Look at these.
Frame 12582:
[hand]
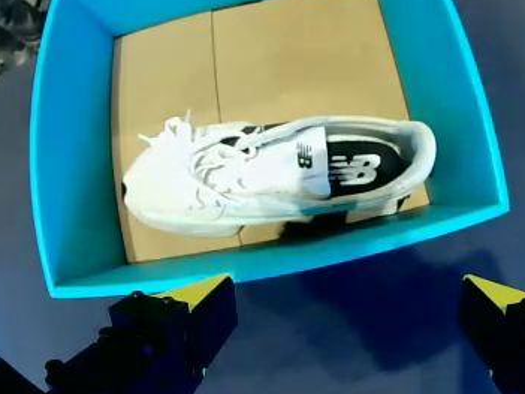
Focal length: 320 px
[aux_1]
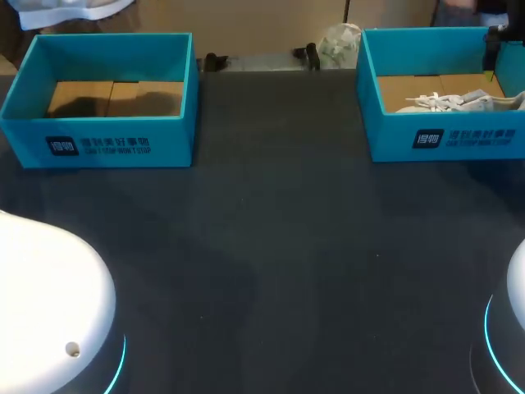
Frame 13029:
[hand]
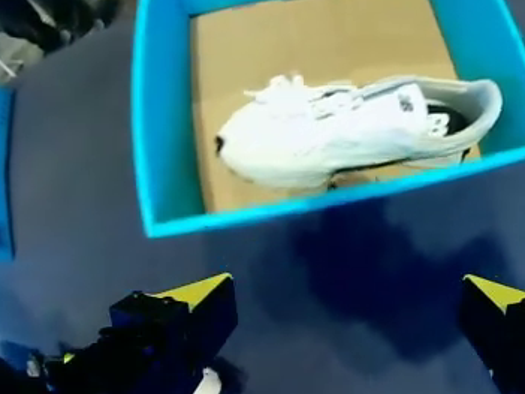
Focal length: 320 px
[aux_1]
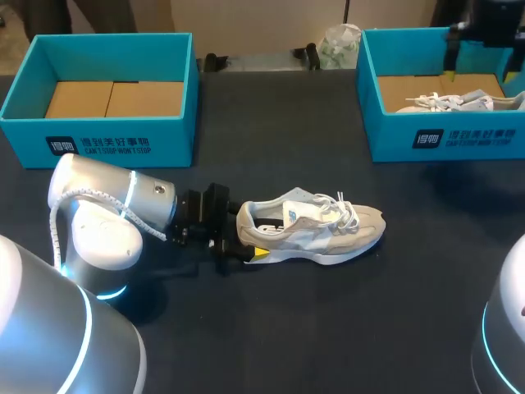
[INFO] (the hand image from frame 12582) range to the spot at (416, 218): 236 mm.
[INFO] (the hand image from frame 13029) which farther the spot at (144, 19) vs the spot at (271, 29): The spot at (271, 29).
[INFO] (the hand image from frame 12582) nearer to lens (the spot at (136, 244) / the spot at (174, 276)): The spot at (174, 276).
